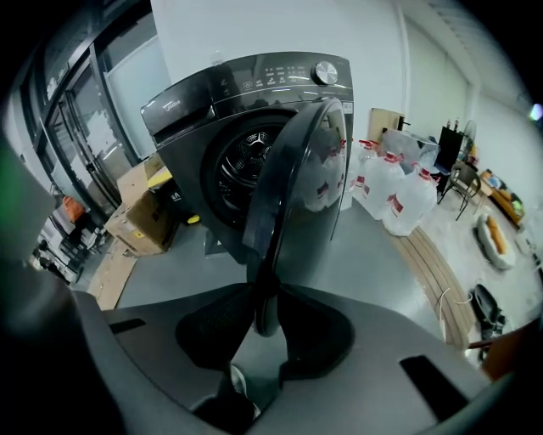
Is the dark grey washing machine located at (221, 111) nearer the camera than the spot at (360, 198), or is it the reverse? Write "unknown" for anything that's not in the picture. The dark grey washing machine located at (221, 111)
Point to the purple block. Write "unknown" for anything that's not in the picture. unknown
